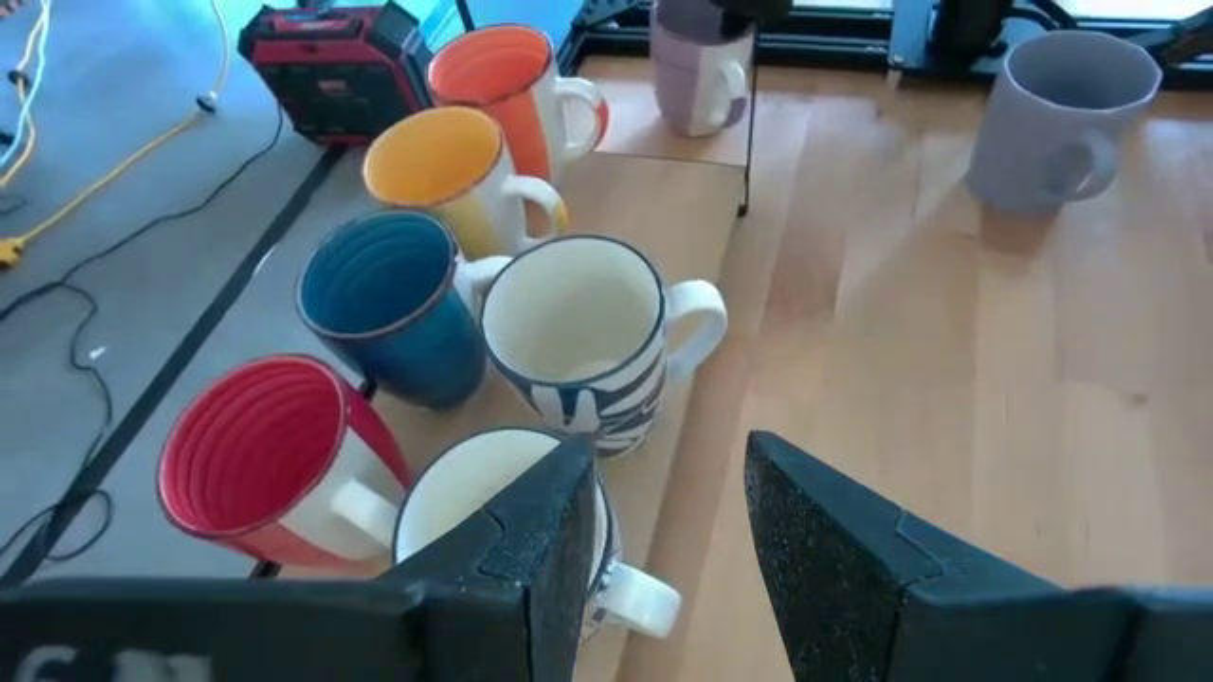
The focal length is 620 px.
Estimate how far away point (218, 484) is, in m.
0.29
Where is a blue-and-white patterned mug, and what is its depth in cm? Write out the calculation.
Position in the image: (582, 311)
Endpoints: (509, 261), (666, 384)
Span in the image = sqrt((666 - 509)^2 + (384 - 261)^2) = 199 px
Physical span: about 9.3 cm
Distance from the camera = focal length * physical span / span in the image = 620 * 9.3 / 199 = 29.0 cm
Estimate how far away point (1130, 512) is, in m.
0.34
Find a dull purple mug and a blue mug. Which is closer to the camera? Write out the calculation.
Dull purple mug: at (696, 50), depth: about 46.1 cm
Blue mug: at (389, 285), depth: about 35.8 cm
Compare the depths: 35.8 < 46.1
Closer: blue mug
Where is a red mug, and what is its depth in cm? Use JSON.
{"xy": [279, 448], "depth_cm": 31.4}
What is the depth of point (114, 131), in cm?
231.8
